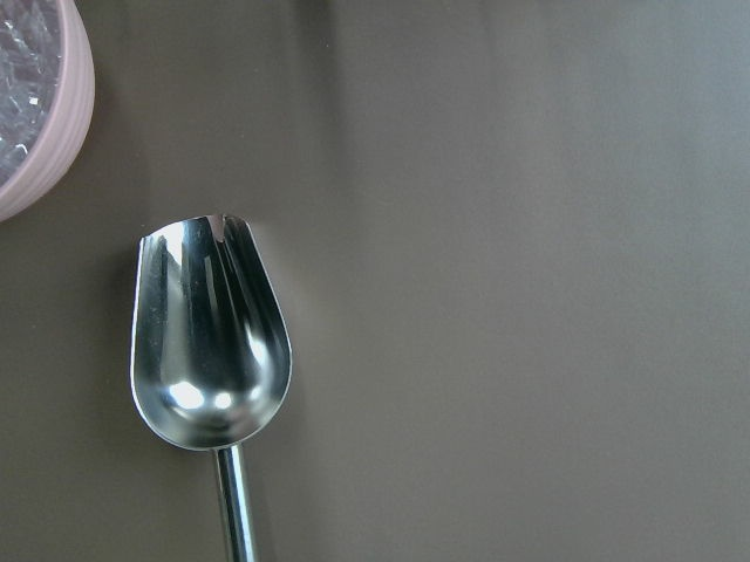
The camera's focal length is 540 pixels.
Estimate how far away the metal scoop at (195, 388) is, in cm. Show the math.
Actual size ~ 9.2 cm
Edge pixels: (131, 388), (286, 388)
Apparent size = 286 - 131 = 155 px
Depth = focal length * actual size / apparent size = 540 * 9.2 / 155 = 32.1 cm
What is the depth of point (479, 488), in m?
0.365
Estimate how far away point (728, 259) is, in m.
0.367
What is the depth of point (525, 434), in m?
0.366
